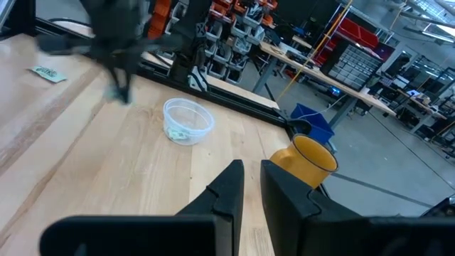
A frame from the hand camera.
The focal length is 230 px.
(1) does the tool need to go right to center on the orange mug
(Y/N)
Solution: Y
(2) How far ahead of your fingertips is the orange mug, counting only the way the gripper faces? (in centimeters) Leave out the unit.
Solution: 29.6
